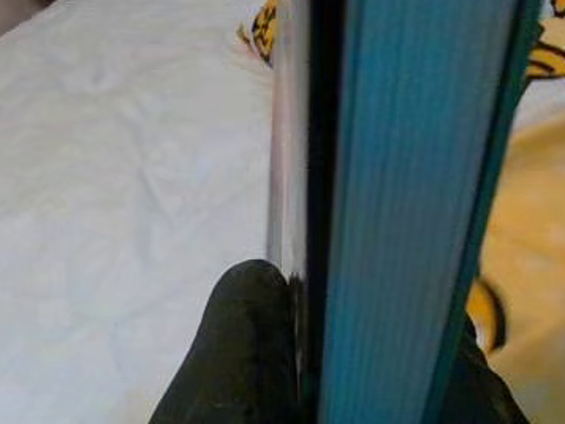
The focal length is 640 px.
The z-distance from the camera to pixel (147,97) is 69 cm.
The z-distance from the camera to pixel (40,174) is 62 cm.
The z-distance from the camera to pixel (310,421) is 6 cm.
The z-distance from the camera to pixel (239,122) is 56 cm.
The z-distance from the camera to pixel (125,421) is 32 cm.
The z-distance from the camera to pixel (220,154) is 52 cm.
